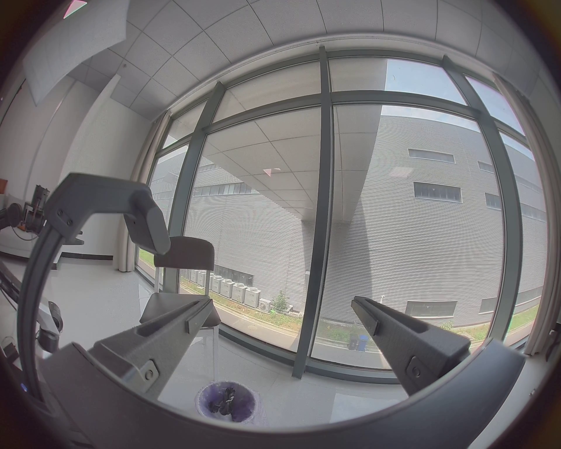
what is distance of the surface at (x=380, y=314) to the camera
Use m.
0.063 metres.
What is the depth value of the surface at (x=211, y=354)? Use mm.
785 millimetres.
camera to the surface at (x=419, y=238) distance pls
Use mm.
689 millimetres.
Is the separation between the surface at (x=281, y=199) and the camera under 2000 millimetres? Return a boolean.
True
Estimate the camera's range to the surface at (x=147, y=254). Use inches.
70.9 inches.
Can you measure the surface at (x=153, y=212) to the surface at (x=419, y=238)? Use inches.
44.8 inches.
